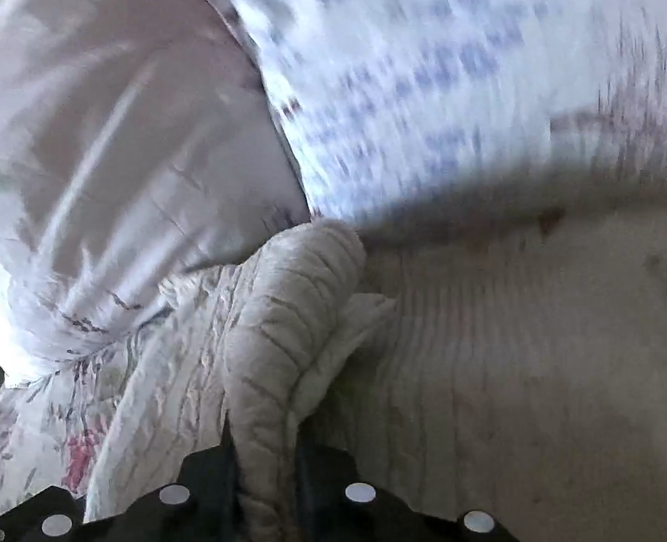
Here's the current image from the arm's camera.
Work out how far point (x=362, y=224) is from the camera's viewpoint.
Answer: ~21.4 centimeters
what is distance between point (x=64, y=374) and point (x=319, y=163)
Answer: ~38.6 centimeters
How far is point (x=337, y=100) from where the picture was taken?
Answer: ~18.2 centimeters
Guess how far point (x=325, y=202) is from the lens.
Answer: ~22.0 centimeters
